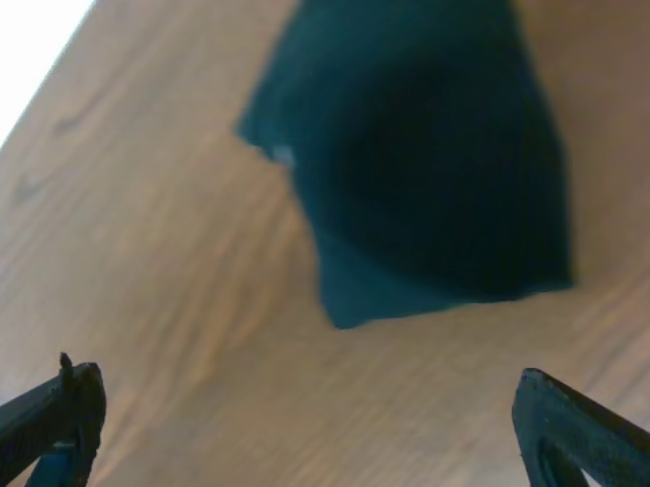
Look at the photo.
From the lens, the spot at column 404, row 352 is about 207 millimetres away.
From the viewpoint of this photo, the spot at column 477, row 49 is 206 millimetres away.
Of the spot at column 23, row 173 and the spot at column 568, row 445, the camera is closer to the spot at column 568, row 445.
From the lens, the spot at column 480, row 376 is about 190 millimetres away.
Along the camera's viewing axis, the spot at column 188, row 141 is 299 millimetres out.
